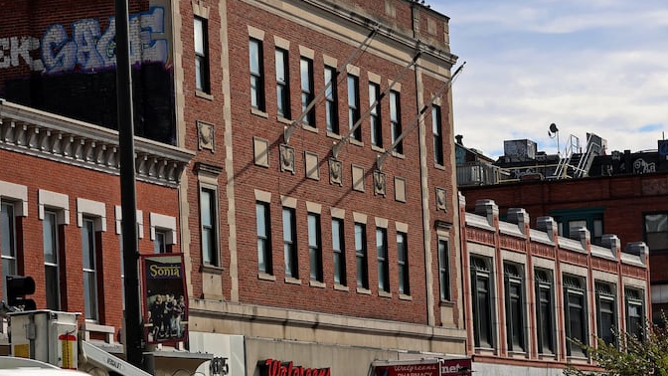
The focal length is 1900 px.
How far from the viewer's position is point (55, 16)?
42.3 m

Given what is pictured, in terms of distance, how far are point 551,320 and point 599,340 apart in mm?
2346

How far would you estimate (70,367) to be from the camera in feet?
81.4

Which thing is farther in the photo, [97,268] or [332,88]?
[332,88]

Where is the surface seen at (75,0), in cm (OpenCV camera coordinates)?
(-573, -415, 4212)

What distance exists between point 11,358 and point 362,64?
31.4 metres

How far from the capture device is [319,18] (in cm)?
4818

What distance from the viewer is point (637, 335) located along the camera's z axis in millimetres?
72547

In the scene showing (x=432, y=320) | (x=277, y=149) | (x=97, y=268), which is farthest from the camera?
(x=432, y=320)

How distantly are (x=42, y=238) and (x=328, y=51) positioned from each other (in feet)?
44.9

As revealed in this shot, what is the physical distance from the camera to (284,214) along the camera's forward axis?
4617cm

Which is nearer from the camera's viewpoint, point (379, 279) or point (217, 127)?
point (217, 127)

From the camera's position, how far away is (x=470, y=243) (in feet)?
192

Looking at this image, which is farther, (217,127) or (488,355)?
(488,355)

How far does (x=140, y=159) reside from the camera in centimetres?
3973

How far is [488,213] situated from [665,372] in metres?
8.13

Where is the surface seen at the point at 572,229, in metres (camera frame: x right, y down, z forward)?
(8.75, 1.52, 69.50)

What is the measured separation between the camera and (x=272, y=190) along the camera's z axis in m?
45.5

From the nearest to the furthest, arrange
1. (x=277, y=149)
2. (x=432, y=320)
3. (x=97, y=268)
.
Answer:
(x=97, y=268) → (x=277, y=149) → (x=432, y=320)

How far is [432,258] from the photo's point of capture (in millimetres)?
54820

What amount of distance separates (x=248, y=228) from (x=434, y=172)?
39.8ft

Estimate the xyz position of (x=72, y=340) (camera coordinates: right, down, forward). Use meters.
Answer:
(-3.51, 2.05, 25.53)

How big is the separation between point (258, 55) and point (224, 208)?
4326 mm
